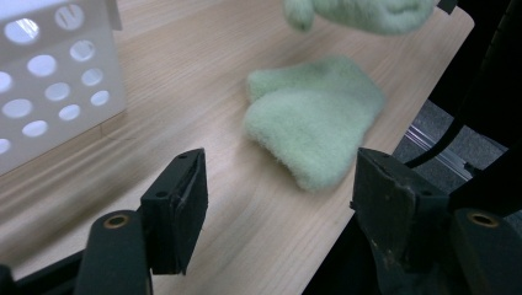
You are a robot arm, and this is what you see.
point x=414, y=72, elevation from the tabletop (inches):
0.0
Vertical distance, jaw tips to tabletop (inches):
1.8
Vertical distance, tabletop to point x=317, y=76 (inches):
0.7
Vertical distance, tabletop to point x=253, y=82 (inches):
0.7
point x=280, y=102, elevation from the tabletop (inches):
0.9
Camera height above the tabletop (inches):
5.6
